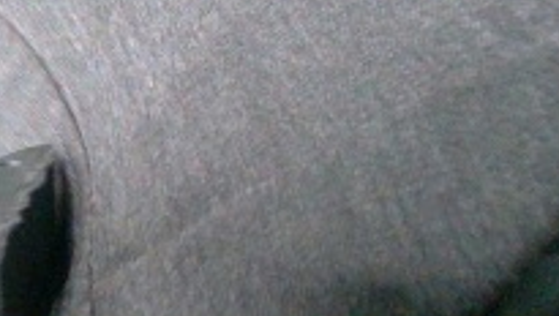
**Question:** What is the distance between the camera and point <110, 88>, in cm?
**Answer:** Approx. 12 centimeters

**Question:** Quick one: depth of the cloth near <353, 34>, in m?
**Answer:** Approx. 0.10 meters

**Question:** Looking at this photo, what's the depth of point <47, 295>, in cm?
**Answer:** Approx. 9 centimeters

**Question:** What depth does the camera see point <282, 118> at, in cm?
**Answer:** Approx. 9 centimeters

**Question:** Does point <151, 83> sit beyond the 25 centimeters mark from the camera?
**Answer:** No

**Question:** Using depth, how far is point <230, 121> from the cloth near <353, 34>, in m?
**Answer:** Approx. 0.02 meters

